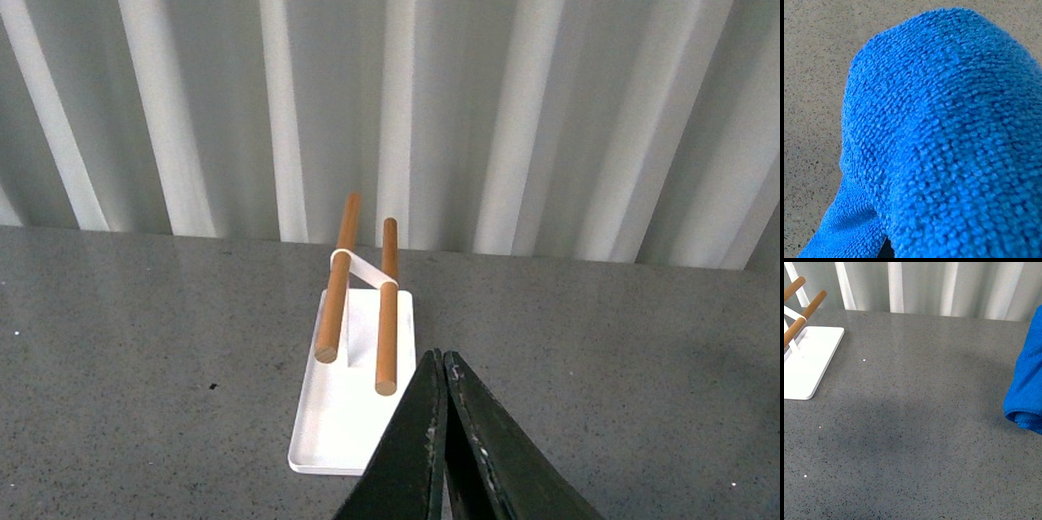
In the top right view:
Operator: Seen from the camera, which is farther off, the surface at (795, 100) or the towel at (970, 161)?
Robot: the surface at (795, 100)
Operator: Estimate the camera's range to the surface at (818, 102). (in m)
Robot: around 0.297 m
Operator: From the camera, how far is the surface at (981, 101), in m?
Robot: around 0.066 m
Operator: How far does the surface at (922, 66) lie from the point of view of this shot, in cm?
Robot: around 7.1 cm
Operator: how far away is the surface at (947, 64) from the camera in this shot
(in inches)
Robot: around 2.7 in
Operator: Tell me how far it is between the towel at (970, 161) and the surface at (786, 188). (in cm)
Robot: around 24.3 cm
